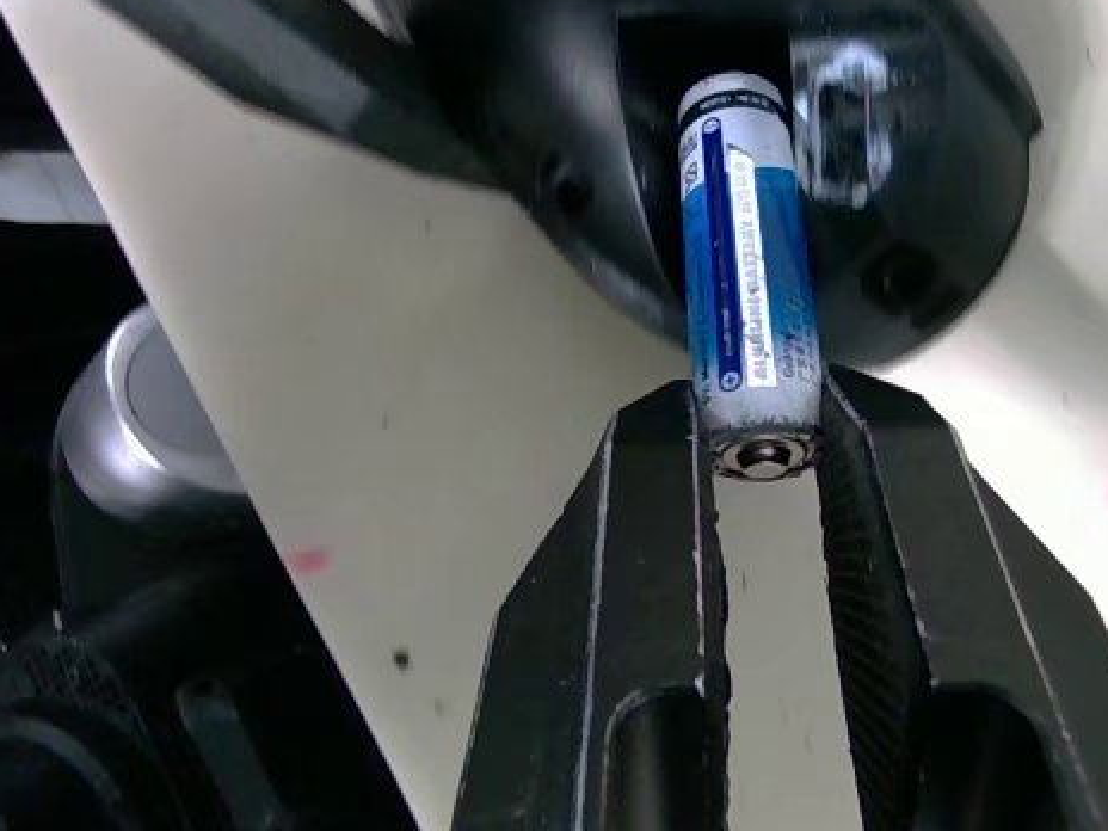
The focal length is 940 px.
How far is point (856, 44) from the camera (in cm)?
10.9
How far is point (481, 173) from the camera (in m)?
0.13
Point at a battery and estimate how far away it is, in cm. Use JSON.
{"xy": [755, 359], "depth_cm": 9.5}
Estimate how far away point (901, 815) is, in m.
0.06
